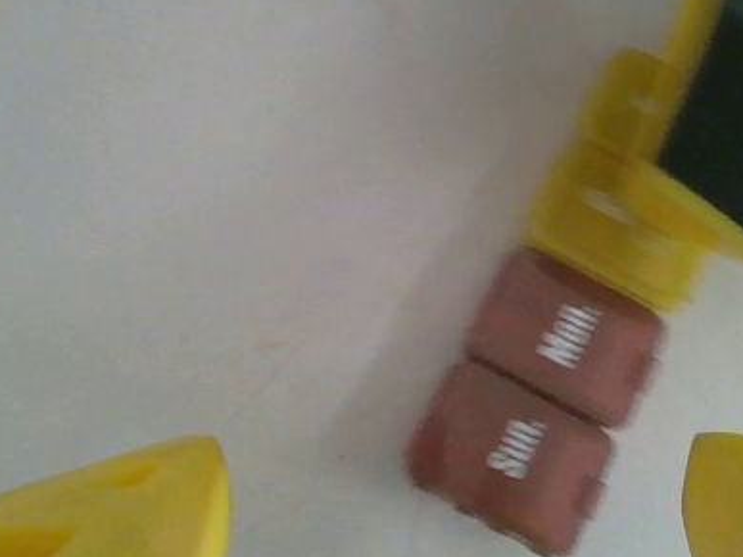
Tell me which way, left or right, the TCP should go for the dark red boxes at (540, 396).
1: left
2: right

2

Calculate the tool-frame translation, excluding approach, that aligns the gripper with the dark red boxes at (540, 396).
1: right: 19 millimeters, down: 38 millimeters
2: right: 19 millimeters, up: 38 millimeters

1

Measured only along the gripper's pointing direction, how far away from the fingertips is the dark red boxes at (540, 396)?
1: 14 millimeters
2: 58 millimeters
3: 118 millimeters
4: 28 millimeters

2

